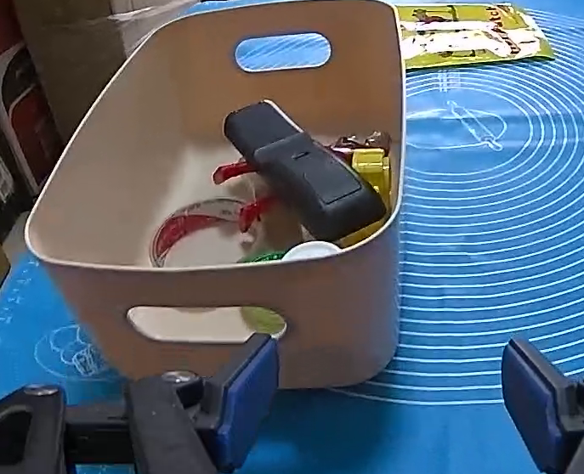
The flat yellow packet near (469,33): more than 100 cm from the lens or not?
No
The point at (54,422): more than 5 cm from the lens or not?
Yes
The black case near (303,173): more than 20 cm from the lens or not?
Yes
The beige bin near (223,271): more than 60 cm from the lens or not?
No
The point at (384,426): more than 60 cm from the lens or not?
No
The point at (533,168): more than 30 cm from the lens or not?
Yes
